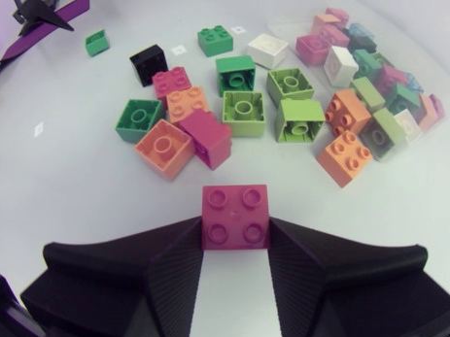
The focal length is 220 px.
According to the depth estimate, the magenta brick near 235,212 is 93 millimeters from the camera.
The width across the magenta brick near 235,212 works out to 29 millimeters.
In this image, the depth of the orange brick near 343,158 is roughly 150 millimeters.
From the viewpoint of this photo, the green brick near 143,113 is 164 millimeters away.
